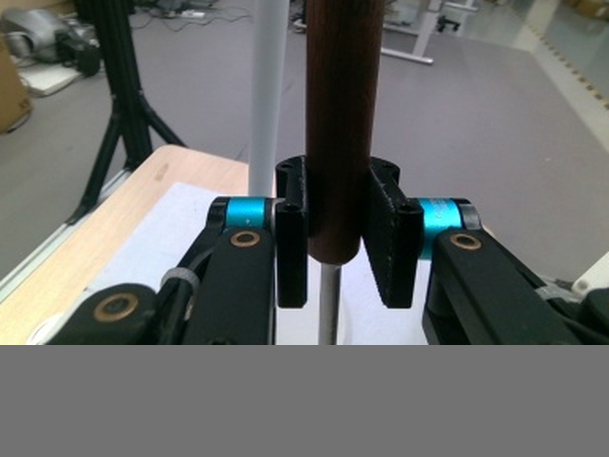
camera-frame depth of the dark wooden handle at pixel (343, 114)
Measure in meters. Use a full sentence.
In camera coordinates, the dark wooden handle at pixel (343, 114) has a depth of 0.08 meters.

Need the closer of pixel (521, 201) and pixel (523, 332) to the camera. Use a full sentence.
Between pixel (521, 201) and pixel (523, 332), the lens is nearest to pixel (523, 332).

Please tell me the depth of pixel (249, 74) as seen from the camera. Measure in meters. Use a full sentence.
From where the picture was taken, pixel (249, 74) is about 2.19 meters away.

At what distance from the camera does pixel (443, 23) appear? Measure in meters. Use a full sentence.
From the lens, pixel (443, 23) is about 3.49 meters away.

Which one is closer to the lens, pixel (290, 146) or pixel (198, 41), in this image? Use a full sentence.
In the depth comparison of pixel (290, 146) and pixel (198, 41), the closer one is pixel (290, 146).

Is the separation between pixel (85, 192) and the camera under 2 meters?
yes

